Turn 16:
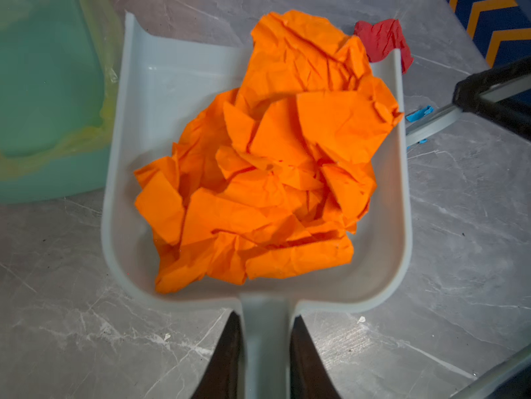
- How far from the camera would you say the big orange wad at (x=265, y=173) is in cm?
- About 9.1 centimeters.
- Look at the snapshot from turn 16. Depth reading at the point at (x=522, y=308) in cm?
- That's 34.2 centimeters.
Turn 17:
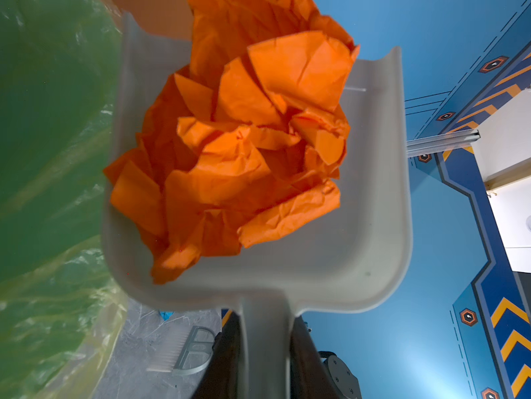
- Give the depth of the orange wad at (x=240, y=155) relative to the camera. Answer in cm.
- That's 7.1 centimeters.
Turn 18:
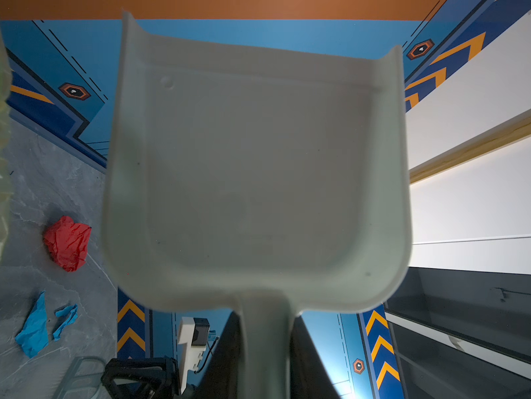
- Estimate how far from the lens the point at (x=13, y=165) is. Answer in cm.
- Around 40.1 centimeters.
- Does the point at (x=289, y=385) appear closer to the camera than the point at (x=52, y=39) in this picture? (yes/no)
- yes
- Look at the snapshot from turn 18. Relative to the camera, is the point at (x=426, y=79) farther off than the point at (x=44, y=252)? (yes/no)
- yes
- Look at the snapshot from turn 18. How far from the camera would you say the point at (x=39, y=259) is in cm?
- 44.1 centimeters from the camera.
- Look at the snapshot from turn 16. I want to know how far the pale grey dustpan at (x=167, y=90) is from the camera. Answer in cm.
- Maybe 11.2 centimeters.
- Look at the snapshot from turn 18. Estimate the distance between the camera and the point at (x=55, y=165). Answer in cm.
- 49.8 centimeters, roughly.
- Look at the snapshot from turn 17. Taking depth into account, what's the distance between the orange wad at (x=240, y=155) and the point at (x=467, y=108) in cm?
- Best guess: 83.0 centimeters.
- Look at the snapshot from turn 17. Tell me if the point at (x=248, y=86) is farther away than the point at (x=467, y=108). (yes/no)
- no
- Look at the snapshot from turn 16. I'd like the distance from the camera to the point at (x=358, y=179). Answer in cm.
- Approximately 9.7 centimeters.
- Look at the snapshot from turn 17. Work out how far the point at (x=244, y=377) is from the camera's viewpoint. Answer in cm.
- I'd say 6.6 centimeters.
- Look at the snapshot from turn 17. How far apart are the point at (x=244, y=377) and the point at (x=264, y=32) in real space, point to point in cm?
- Estimated: 10.6 centimeters.
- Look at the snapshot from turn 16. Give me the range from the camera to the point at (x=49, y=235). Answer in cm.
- 27.5 centimeters, roughly.
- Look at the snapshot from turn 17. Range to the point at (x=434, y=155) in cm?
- It's 80.0 centimeters away.
